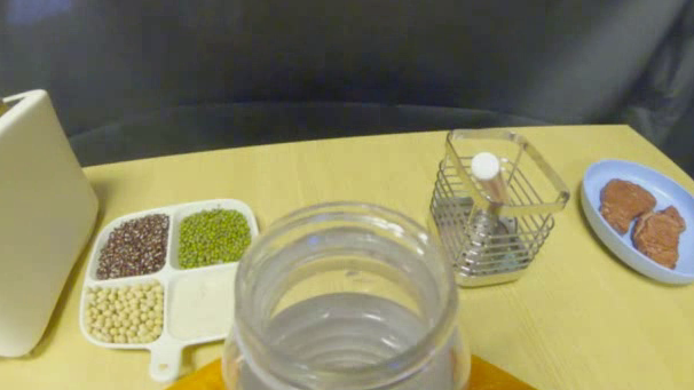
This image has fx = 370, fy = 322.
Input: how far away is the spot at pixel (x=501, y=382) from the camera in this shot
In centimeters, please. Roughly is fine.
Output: 10 centimeters.
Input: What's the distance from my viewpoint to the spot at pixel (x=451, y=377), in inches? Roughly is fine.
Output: 4 inches.
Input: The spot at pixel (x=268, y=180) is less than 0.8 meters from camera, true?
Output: Yes.
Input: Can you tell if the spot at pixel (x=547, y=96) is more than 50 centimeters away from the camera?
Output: Yes.
